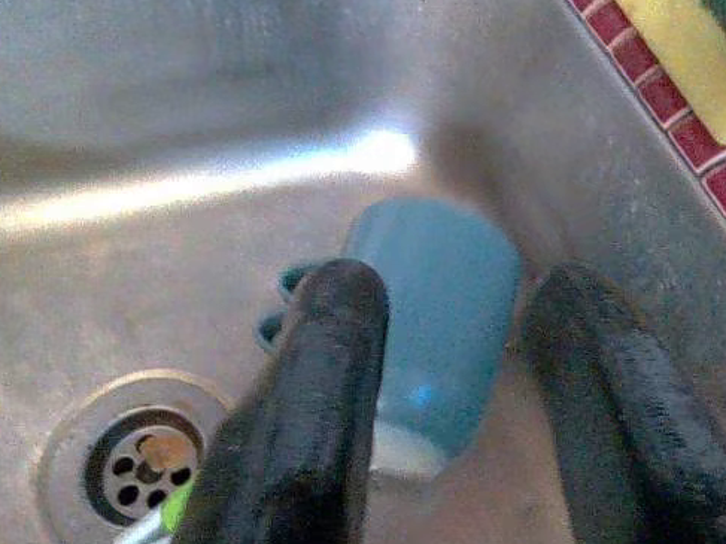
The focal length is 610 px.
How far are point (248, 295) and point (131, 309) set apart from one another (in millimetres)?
57

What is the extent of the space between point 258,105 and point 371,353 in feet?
0.78

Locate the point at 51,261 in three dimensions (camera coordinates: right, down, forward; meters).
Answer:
(-0.155, -0.006, 0.313)

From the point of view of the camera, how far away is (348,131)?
31.6cm

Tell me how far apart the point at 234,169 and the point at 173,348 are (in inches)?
3.77

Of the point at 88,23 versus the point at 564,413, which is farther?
the point at 88,23

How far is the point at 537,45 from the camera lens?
243 mm

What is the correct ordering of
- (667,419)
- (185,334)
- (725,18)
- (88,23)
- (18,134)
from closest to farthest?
1. (667,419)
2. (725,18)
3. (88,23)
4. (18,134)
5. (185,334)

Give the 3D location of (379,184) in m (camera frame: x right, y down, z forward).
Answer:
(0.009, -0.049, 0.331)

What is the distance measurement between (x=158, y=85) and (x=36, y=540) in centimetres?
19.9

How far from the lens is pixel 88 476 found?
0.912 feet

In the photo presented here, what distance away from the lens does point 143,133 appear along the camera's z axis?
29.0 cm

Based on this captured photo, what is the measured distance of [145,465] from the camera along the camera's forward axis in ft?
0.92

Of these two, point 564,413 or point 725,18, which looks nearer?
point 564,413

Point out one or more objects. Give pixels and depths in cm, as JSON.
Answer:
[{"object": "drain", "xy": [139, 470], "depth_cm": 27.9}]

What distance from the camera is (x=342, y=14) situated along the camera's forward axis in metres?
0.25

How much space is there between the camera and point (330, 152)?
324 millimetres

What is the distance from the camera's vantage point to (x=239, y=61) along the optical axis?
264 millimetres
